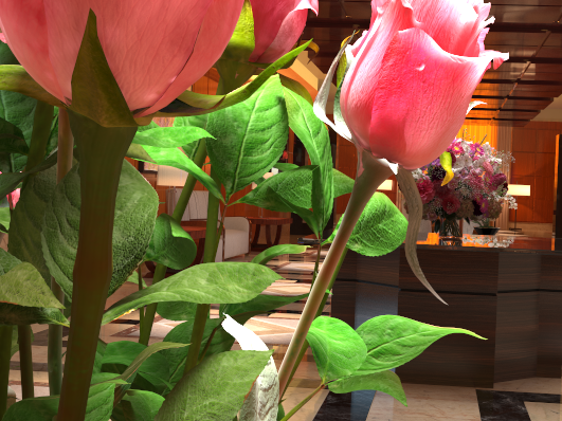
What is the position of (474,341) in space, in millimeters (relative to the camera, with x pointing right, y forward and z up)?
(1015, 4864, -685)

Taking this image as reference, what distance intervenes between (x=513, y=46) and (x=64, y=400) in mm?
14098

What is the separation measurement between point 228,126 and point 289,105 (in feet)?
0.09

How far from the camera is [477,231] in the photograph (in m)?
11.1

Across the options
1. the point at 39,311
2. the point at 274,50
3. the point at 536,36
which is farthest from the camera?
the point at 536,36

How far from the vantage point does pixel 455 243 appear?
4.92 m

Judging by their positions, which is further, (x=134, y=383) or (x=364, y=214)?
(x=134, y=383)

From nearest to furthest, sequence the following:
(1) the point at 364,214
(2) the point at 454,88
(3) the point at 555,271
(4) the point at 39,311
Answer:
(4) the point at 39,311 → (2) the point at 454,88 → (1) the point at 364,214 → (3) the point at 555,271

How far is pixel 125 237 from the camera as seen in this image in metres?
0.27

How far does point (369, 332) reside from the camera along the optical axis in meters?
0.38

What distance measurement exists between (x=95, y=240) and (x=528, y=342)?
205 inches

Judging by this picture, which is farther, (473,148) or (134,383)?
(473,148)

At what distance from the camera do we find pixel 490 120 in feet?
87.6

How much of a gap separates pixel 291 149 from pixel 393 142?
71.7 feet

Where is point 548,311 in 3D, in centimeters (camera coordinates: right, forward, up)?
(150, 518, -57)

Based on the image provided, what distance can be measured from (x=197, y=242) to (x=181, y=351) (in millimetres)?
10745

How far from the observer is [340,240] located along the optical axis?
31 cm

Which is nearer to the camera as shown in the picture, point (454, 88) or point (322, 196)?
point (454, 88)

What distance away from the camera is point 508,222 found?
1252 inches

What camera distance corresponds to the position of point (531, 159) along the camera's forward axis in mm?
31585

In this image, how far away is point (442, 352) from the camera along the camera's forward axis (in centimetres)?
489

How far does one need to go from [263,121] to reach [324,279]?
9 centimetres

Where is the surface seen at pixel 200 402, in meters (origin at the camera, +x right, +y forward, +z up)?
(-0.02, 0.25, -0.05)
